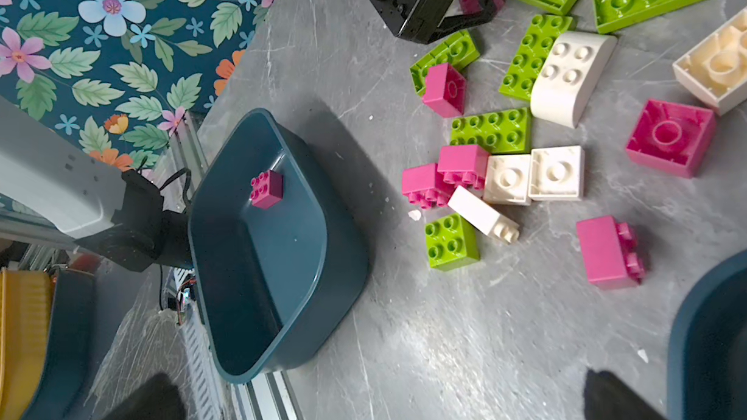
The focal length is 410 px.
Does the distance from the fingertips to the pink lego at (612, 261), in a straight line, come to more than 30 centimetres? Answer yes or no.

No.

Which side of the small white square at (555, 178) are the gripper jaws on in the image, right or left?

Left.

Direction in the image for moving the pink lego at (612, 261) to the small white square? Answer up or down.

Up.

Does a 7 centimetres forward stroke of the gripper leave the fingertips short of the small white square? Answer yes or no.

Yes.

